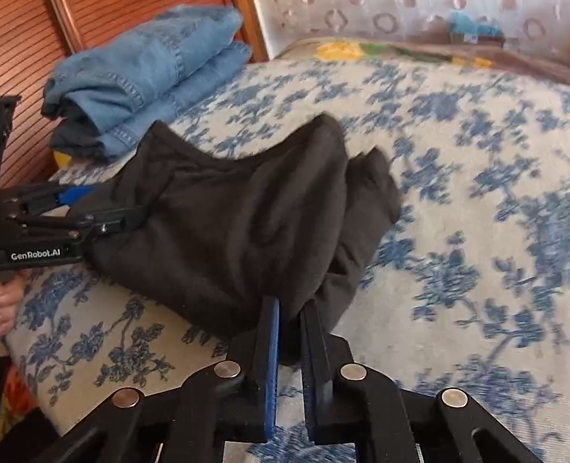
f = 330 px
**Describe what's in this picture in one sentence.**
Two black grippers are handling a dark piece of clothing on a cream cloth with blue flowers, with folded denim stacked behind it.

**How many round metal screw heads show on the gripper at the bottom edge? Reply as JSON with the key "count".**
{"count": 4}

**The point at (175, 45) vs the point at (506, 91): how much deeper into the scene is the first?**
About 62 mm.

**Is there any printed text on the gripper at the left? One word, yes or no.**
Yes

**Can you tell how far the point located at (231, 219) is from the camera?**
168 mm.

